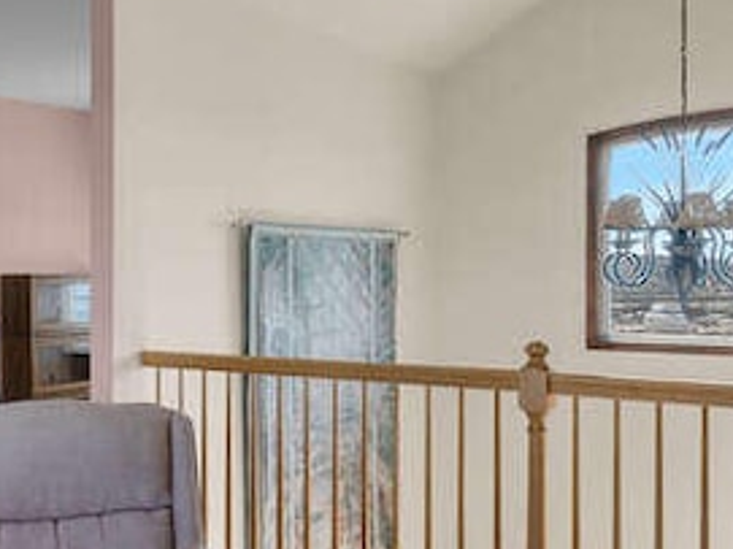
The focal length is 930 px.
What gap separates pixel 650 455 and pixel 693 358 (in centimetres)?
57

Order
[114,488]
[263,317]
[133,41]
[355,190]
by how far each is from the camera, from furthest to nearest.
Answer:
1. [355,190]
2. [263,317]
3. [133,41]
4. [114,488]

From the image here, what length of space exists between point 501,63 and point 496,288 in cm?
133

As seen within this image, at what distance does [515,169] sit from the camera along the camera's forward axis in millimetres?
5563

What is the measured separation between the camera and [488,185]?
5649 millimetres

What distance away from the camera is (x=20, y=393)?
5489mm

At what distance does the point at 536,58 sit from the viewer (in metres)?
5.53

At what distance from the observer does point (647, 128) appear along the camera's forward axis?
5.24 m

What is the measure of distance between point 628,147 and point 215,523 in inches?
123

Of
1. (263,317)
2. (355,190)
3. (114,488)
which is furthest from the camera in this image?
(355,190)

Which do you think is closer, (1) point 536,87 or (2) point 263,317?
(2) point 263,317

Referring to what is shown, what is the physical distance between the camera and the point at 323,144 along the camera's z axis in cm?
470

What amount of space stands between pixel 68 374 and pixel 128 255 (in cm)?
260

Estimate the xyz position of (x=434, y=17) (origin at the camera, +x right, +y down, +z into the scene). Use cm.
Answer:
(35, -140, 514)

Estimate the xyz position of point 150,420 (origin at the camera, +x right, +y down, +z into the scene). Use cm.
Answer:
(-59, 39, 245)

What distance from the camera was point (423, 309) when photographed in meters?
5.72

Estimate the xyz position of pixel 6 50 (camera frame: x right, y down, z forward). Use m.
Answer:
(-1.91, -1.19, 4.76)

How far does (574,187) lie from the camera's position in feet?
17.7

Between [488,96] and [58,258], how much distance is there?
313 cm

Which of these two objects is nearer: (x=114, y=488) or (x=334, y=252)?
(x=114, y=488)

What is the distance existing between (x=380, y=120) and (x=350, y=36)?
1.81 feet

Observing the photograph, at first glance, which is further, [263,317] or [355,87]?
[355,87]

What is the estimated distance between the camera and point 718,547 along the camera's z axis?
494 cm
